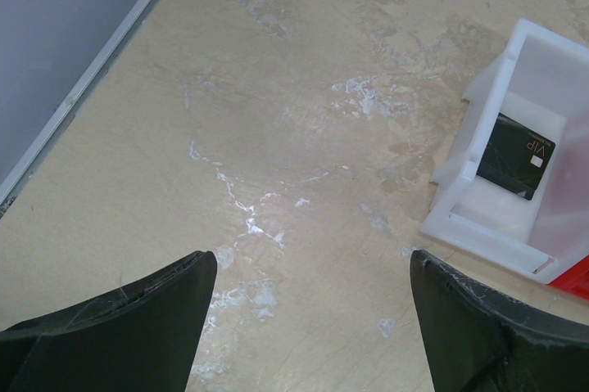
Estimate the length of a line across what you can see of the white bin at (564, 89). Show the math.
True size ≈ 18.7 cm
Edges: (494, 262), (587, 48)
Size in the image = sqrt((587 - 494)^2 + (262 - 48)^2) = 233 px
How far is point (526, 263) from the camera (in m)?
0.291
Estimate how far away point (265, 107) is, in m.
0.330
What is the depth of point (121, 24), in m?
0.346
